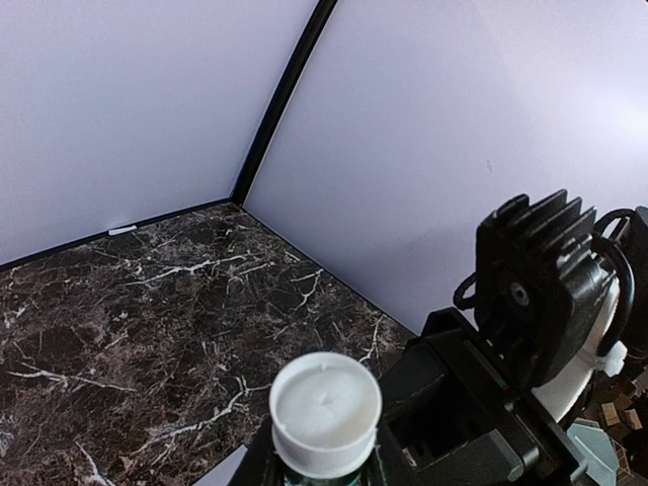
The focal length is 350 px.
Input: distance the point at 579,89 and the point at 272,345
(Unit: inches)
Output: approx. 30.2 inches
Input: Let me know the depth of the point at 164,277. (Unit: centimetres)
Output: approx. 55.0 centimetres
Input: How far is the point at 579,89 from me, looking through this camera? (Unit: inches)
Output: approx. 20.2 inches
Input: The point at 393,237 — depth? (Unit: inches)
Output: approx. 30.9 inches
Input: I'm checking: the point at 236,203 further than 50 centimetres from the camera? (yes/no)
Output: yes
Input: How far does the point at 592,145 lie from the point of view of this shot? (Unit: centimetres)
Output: approx. 52.9 centimetres
